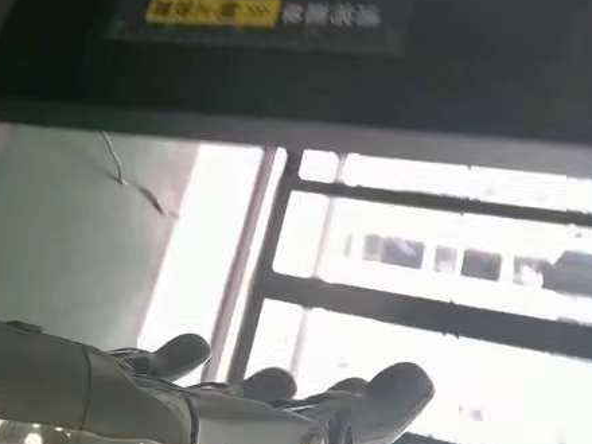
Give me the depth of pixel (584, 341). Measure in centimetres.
It's roughly 174.4 cm from the lens.
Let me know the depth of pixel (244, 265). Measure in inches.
Looks like 77.1 in.
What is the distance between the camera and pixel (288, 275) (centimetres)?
Its depth is about 201.8 cm.
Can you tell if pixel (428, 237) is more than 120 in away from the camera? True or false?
False.
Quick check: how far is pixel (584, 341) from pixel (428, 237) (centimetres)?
approx 56.6 cm
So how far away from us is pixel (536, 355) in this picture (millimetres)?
It's roughly 1754 mm from the lens.
